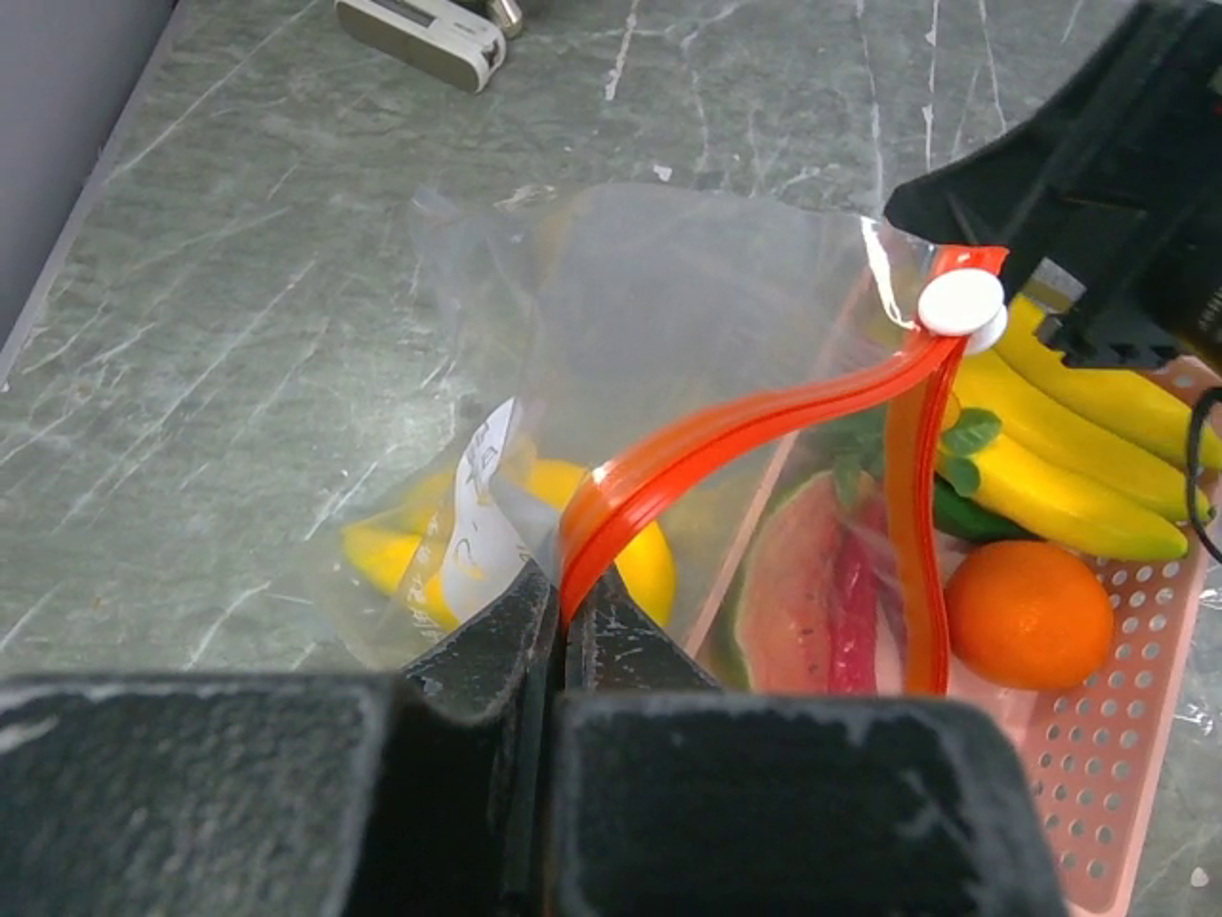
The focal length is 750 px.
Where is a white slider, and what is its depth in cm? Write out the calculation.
Location: (959, 304)
Edge pixels: (930, 282), (1003, 328)
Size in pixels = √((1003 - 930)² + (328 - 282)²) = 86 px
Physical size ≈ 1.7 cm
Distance = focal length · physical size / size in pixels = 750 · 1.7 / 86 = 14.8 cm
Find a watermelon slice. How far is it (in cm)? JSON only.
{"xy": [812, 595], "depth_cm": 38.2}
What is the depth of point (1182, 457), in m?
0.36
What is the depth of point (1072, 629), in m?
0.35
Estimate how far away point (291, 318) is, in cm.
42.3
